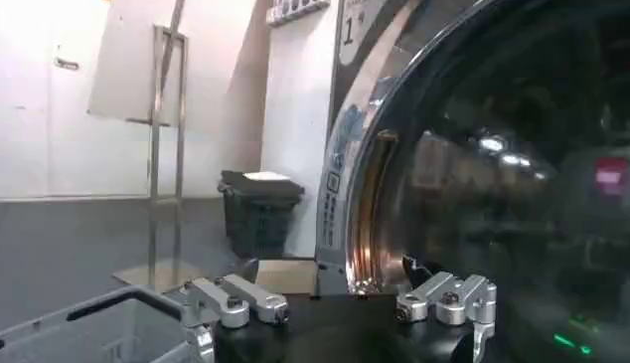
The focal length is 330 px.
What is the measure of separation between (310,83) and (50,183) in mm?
2450

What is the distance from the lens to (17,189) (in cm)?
257.4

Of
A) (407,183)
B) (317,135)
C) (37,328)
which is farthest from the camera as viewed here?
(317,135)

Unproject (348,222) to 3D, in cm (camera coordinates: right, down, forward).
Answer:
(3.6, 4.4, 34.8)

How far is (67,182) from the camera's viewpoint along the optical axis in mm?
2765

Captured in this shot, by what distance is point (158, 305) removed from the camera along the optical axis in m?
0.774

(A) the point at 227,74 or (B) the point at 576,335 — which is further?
(A) the point at 227,74

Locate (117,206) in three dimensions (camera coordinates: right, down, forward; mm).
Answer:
(-1720, 217, 2804)

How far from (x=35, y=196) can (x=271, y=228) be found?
2.248m

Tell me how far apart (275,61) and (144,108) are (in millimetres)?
941

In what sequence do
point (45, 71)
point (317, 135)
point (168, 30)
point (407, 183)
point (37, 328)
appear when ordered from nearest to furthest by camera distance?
point (407, 183)
point (37, 328)
point (168, 30)
point (317, 135)
point (45, 71)

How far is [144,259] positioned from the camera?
164.5 cm

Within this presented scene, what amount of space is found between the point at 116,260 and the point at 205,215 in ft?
3.635

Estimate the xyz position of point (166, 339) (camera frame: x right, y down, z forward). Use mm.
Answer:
(-350, 372, 752)

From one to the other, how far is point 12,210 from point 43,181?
42.2 centimetres

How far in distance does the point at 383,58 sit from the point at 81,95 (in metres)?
3.211

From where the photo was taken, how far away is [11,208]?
7.759ft

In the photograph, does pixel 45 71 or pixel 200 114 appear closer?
pixel 200 114

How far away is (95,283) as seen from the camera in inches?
51.87

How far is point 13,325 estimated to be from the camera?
99.0 cm

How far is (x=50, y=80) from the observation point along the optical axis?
8.450ft

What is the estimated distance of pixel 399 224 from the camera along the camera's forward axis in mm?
374

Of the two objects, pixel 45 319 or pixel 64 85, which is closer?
pixel 45 319
